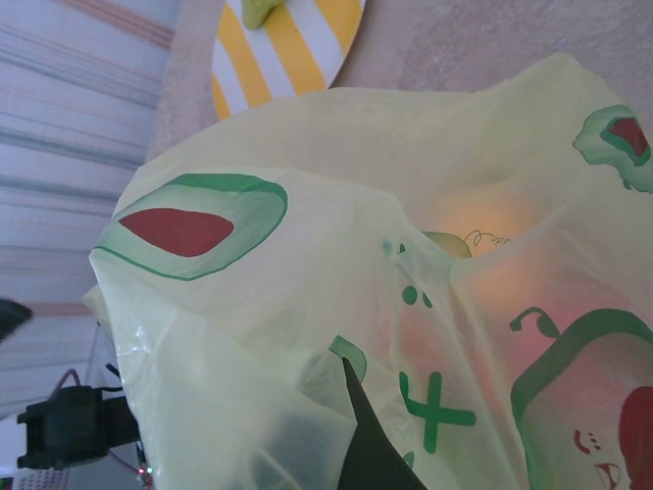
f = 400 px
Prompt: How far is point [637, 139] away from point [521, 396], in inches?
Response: 5.5in or so.

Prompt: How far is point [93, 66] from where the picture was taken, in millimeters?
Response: About 628mm.

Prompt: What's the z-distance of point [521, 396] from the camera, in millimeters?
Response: Close to 196mm.

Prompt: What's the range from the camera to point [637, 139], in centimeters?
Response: Around 19.7cm.

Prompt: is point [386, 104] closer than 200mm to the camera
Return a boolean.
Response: false

